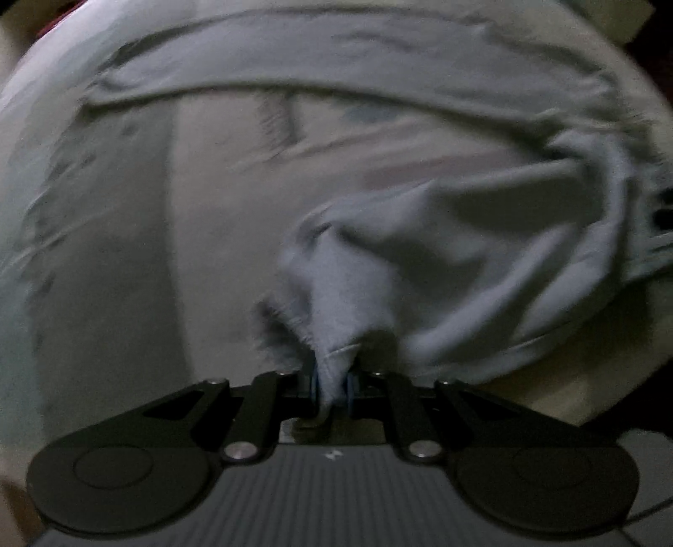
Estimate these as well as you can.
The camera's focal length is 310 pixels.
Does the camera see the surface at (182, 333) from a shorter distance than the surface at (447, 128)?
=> yes
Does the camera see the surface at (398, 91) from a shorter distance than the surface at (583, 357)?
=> no
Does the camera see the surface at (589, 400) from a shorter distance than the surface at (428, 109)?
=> yes
